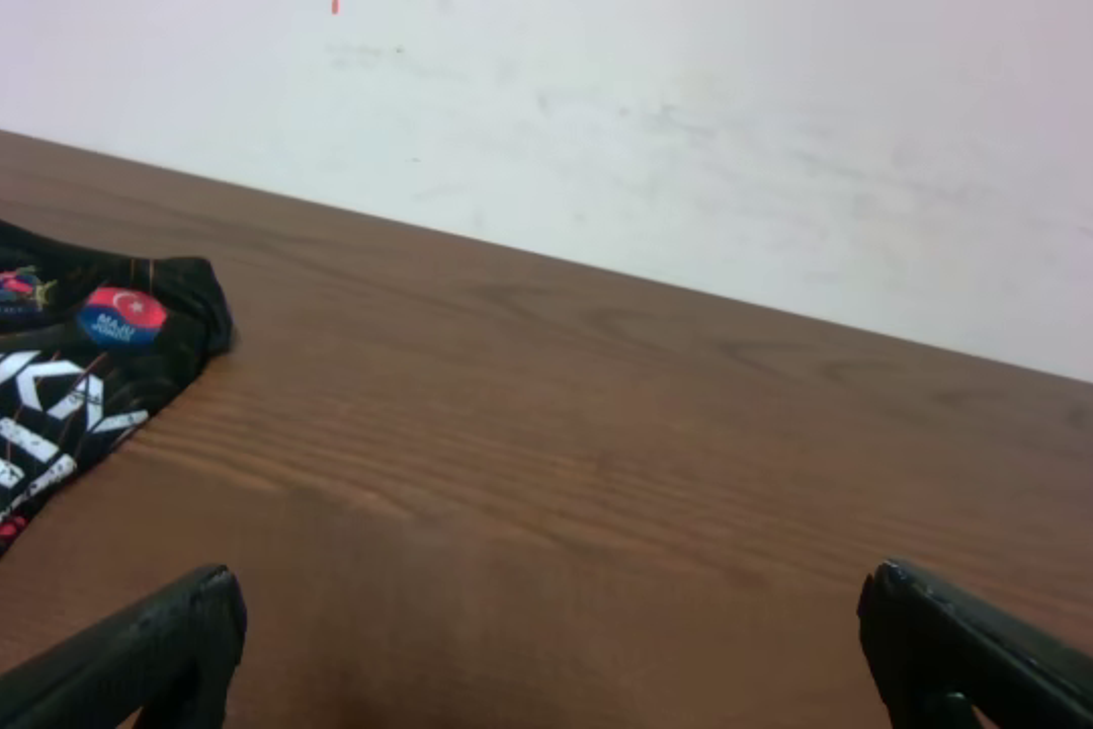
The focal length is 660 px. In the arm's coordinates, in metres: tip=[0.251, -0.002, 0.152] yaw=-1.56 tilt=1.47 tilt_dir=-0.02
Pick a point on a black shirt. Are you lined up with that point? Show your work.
Black shirt: at (5, 428)
Spot straight below the gripper: below the picture
Error right in the picture ≈ -0.201 m
Error up in the picture ≈ 0.154 m
Picture right, in the arm's axes = (cos(yaw), sin(yaw)) = (cos(-1.56), sin(-1.56)) = (0.011, -1.000)
Picture up, in the arm's axes = (-sin(yaw), cos(yaw)) = (1.000, 0.011)
Move = error right × picture right + error up × picture up = -0.201 × (0.011, -1.000) + 0.154 × (1.000, 0.011) = (0.152, 0.203) m
Goal = tip + move = (0.251, -0.002) + (0.152, 0.203) = (0.403, 0.201) m
Length of the move = √(0.152² + 0.203²) = 0.254 m
Lined up (within 0.02 m)? 0.254 ≥ 0.02, so no
